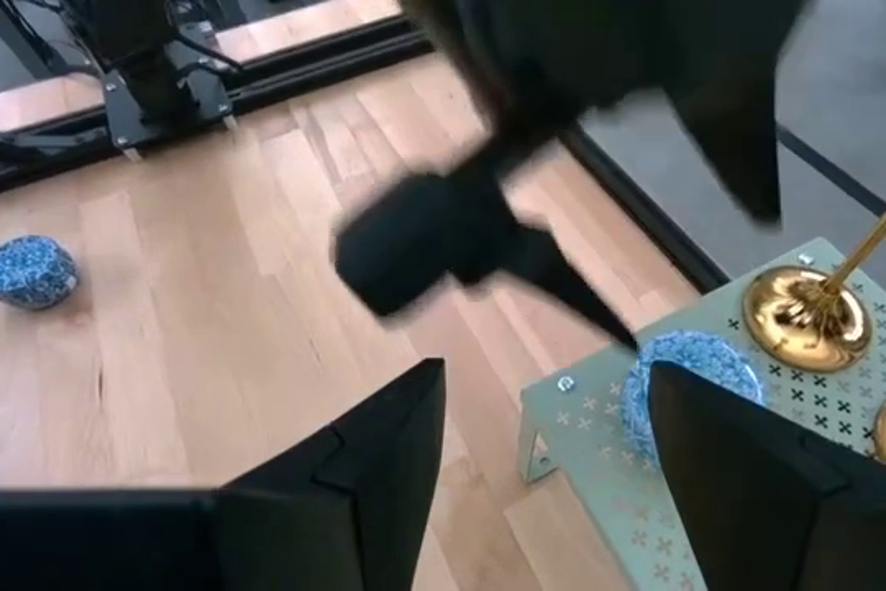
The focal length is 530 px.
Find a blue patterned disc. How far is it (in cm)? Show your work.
Pixel: (30, 278)
Endpoints: (28, 235), (28, 309)
Size in the image = 309 - 235 = 74 px
Real size ≈ 6.6 cm
Depth = focal length · real size / size in the image = 530 · 6.6 / 74 = 47.3 cm
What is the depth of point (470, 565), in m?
0.352
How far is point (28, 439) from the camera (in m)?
0.406
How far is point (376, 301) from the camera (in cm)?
13.7
